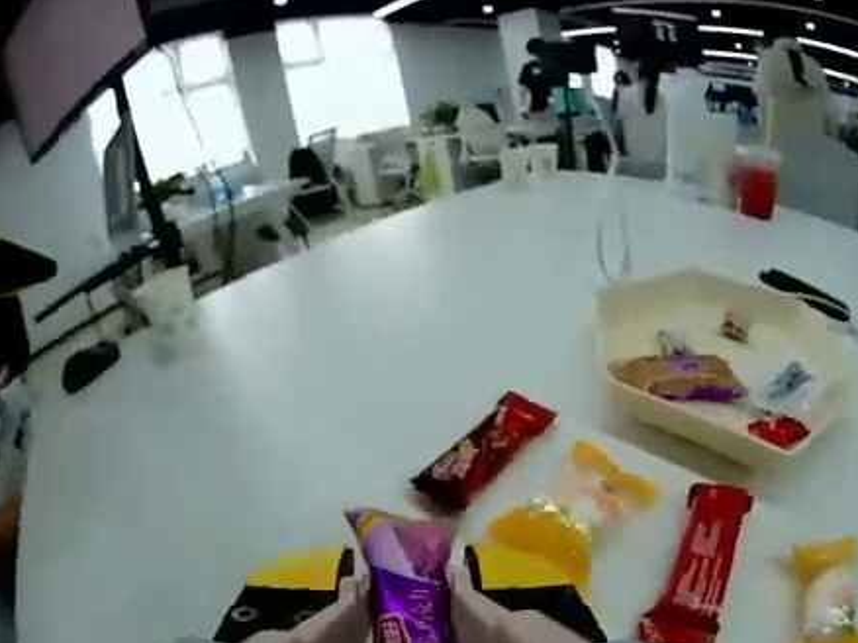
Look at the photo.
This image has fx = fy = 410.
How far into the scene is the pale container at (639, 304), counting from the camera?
300 millimeters.
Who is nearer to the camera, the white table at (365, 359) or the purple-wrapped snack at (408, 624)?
The purple-wrapped snack.
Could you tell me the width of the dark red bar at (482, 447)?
28 millimeters.
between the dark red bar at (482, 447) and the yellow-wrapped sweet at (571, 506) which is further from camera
The dark red bar.
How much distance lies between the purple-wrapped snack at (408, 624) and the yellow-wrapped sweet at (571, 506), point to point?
101 millimeters.
